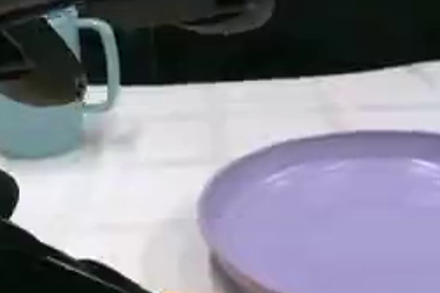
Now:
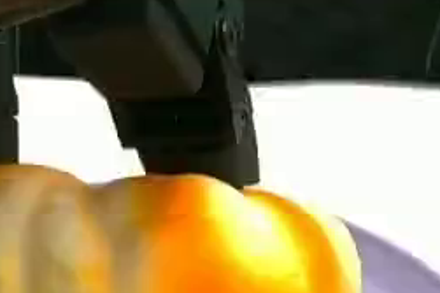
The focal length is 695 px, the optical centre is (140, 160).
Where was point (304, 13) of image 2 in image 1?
[395, 8]
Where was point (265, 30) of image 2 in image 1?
[363, 27]
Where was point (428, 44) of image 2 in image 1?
out of view
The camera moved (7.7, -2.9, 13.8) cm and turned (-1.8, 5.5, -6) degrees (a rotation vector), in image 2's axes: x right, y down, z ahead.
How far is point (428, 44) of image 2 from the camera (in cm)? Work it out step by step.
Match in image 1: out of view, so can't triangulate
Depth ≈ 71.1 cm
